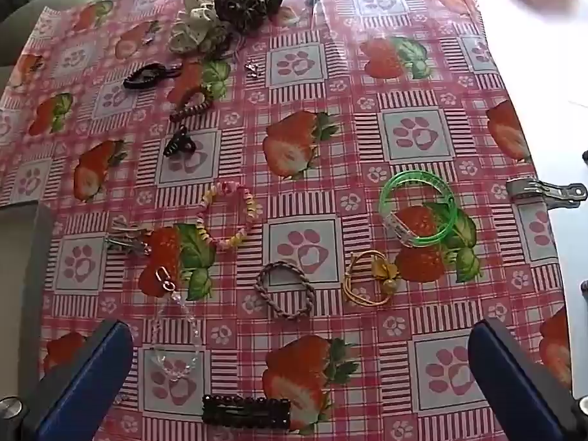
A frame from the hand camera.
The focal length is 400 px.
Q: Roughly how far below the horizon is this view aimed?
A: 65°
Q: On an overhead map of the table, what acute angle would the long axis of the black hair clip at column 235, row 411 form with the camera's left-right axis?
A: 0°
